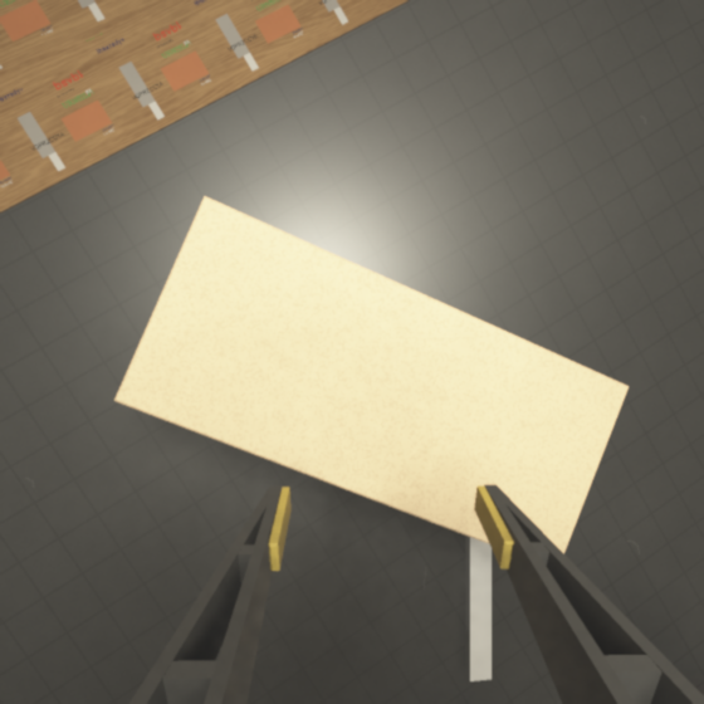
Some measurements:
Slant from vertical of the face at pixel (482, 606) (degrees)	90
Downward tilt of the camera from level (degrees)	84
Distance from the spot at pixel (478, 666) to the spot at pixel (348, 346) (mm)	180
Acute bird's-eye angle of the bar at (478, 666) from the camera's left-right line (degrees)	90
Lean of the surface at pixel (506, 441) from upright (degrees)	90
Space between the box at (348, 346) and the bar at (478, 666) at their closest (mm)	4
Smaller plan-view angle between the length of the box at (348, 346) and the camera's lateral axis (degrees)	23
